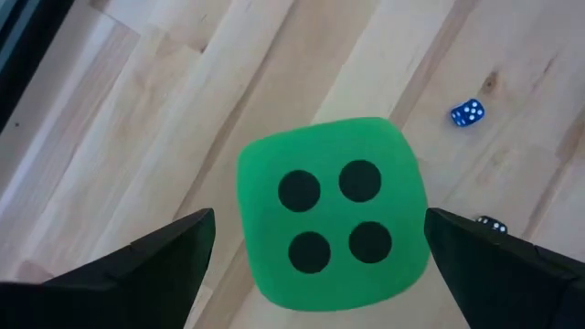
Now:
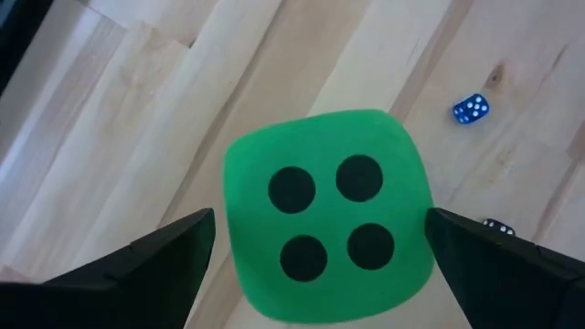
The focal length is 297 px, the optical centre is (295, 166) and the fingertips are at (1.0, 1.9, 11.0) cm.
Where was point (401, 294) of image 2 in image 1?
[398, 286]
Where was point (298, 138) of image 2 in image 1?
[309, 145]
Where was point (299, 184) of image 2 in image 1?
[305, 185]
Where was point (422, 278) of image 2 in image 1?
[417, 271]
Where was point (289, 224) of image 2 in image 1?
[296, 221]
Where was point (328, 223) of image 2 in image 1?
[332, 221]
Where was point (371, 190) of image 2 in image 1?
[371, 192]
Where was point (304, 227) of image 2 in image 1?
[310, 224]
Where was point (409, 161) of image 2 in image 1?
[407, 166]
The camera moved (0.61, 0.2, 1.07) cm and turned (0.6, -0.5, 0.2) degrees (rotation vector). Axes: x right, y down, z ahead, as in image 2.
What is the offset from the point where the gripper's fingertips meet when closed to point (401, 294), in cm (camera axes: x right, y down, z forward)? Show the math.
Match in image 1: (398, 286)
Lens distortion: small
With the camera's turn undone = (398, 286) rotated by (-0.6, 0.5, -0.2) degrees = (402, 290)
Parallax in y = 290 - 294 = -4 px, too small to triangulate
Depth ≈ 10.8 cm
Right of the camera = (x - centre x) · depth / focal length = (401 - 295) · 10.8 / 297 = 3.9 cm
Down from the camera = (y - centre y) · depth / focal length = (294 - 166) · 10.8 / 297 = 4.7 cm
From the fingertips = (right, down, depth) - fingertips = (3.9, 4.7, 10.8) - (1.0, 1.9, 11.0) = (2.9, 2.8, -0.2) cm
Would closing now pinch that exact spot? no
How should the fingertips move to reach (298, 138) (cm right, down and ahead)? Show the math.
Match in image 1: (309, 145)
Lens distortion: small
With the camera's turn undone = (309, 145) rotated by (-0.6, 0.5, -0.2) degrees = (312, 148)
Parallax in x = 312 - 298 = 14 px
Pixels from centre = 312 - 295 = 17 px
Depth = (focal length · move right - pixels from centre · move ahead) / parallax = (297 · 0.61 - 17 · 1.07) / 14 = (181.17 - 18.19) / 14 = 162.98 / 14 = 11.6 cm
Right of the camera = (x - centre x) · depth / focal length = (298 - 295) · 11.6 / 297 = 0.1 cm
Down from the camera = (y - centre y) · depth / focal length = (138 - 166) · 11.6 / 297 = -1.1 cm
From the fingertips = (right, down, depth) - fingertips = (0.1, -1.1, 11.6) - (1.0, 1.9, 11.0) = (-0.9, -3.0, 0.6) cm
Would closing now pinch that exact spot? no
